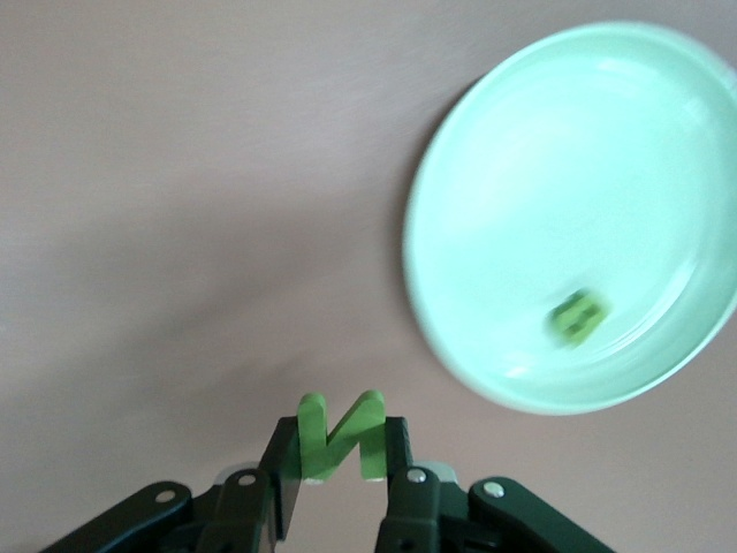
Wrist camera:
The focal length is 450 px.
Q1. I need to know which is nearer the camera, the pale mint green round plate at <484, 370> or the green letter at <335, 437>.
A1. the green letter

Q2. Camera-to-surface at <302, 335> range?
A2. around 24.3 cm

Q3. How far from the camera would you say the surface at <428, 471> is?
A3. around 11.7 cm

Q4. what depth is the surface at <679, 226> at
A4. around 25.5 cm

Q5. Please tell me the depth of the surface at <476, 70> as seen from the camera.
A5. around 22.5 cm

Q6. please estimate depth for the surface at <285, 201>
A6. around 22.6 cm

